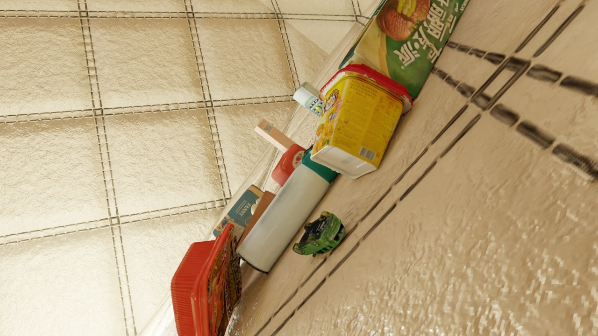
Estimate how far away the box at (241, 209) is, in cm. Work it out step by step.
Edge pixels: (256, 186), (215, 236)
Real size ~ 16.5 cm
Size in the image = sqrt((256 - 215)**2 + (236 - 186)**2) = 65 px
Focal length ~ 430 px
Distance from the camera = focal length * real size / size in the image = 430 * 16.5 / 65 = 109.2 cm
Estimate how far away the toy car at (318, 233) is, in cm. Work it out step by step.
Edge pixels: (296, 253), (340, 219)
Real size ~ 6.9 cm
Size in the image = sqrt((340 - 296)**2 + (253 - 219)**2) = 56 px
Distance from the camera = focal length * real size / size in the image = 430 * 6.9 / 56 = 53.0 cm
